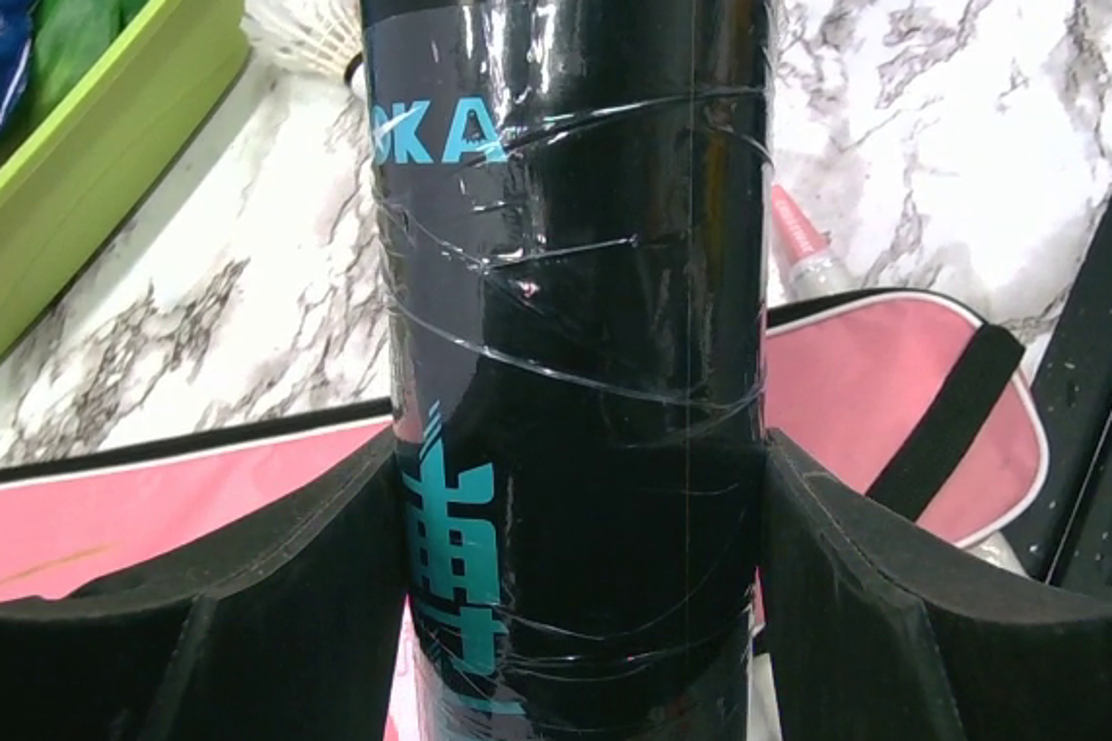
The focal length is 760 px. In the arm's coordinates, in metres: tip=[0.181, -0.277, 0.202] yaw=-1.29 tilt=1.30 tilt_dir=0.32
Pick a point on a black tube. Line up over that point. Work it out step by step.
Black tube: pixel (578, 267)
Where the gripper would land: (588, 447)
Offset right in the image ≈ 0.009 m
Offset up in the image ≈ 0.006 m
Image right, in the arm's axes = (cos(yaw), sin(yaw)) = (cos(-1.29), sin(-1.29)) = (0.277, -0.961)
Image up, in the arm's axes = (-sin(yaw), cos(yaw)) = (0.961, 0.277)
Move = offset right * image right + offset up * image up = 0.009 * (0.277, -0.961) + 0.006 * (0.961, 0.277) = (0.008, -0.007) m
Target = tip + move = (0.181, -0.277) + (0.008, -0.007) = (0.189, -0.284) m
Distance to move = sqrt(0.008^2 + (-0.007)^2) = 0.011 m
Lined up before the move (within 0.02 m)? 0.011 < 0.02, so yes
